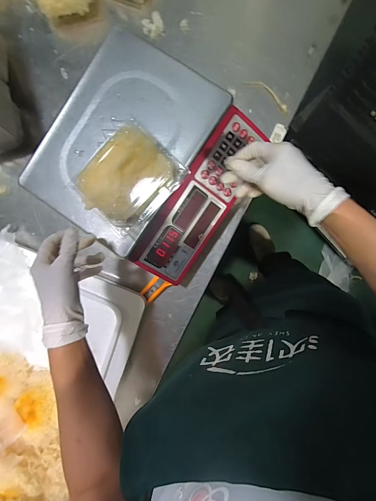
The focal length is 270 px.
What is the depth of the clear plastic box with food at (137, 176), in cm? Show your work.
Endpoints: (154, 136), (87, 209)
Real size ~ 14.0 cm
Apparent size = sqrt((154 - 87)**2 + (209 - 136)**2) = 99 px
Depth = focal length * real size / apparent size = 270 * 14.0 / 99 = 38.2 cm
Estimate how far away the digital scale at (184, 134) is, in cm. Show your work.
Endpoints: (64, 105), (231, 209)
Real size ~ 32.6 cm
Apparent size = sqrt((231 - 64)**2 + (209 - 105)**2) = 197 px
Depth = focal length * real size / apparent size = 270 * 32.6 / 197 = 44.7 cm
